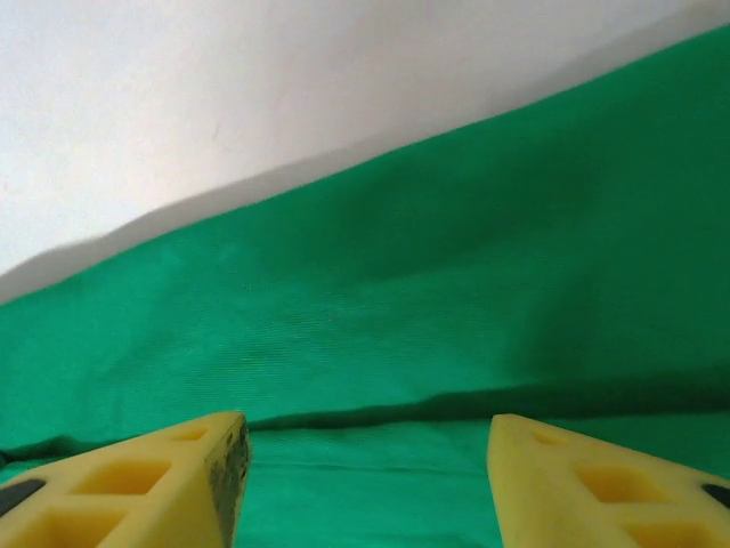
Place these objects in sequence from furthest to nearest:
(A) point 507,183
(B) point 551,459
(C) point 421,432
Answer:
(C) point 421,432, (A) point 507,183, (B) point 551,459

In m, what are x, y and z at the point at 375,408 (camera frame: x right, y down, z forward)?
(0.004, 0.038, 0.127)

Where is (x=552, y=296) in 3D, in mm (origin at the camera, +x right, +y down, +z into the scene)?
(43, 5, 102)

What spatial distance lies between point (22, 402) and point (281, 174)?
6.56 inches

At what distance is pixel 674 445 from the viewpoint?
0.317 ft

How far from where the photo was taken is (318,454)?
13.2 cm

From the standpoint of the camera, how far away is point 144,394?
159mm

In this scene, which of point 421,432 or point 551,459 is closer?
point 551,459

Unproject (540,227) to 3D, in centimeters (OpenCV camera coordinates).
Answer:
(3.9, -1.0, 9.9)

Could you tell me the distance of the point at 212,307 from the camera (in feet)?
0.453

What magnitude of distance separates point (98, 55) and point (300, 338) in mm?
103

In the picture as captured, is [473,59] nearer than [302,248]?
Yes

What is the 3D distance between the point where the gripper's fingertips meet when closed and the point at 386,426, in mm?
32

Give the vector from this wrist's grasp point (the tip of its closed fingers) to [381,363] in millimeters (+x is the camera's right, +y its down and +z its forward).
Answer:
(4, -9, 28)

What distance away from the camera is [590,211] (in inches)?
3.76

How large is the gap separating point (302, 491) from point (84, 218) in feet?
0.386

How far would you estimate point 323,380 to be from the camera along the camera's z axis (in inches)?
5.09

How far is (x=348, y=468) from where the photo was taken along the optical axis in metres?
0.130

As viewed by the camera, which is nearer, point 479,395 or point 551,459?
point 551,459

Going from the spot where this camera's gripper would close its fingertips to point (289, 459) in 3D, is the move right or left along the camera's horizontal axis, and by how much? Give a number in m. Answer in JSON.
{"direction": "left", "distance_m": 0.024}

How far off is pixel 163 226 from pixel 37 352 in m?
0.090

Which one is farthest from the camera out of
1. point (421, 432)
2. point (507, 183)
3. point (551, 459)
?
point (421, 432)

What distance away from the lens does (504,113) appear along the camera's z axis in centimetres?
9.6

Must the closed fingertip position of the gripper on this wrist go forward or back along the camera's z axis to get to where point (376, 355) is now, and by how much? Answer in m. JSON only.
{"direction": "forward", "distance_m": 0.028}

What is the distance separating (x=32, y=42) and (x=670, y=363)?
198 millimetres

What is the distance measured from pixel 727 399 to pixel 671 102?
0.063 m

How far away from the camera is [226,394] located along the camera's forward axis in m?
0.143
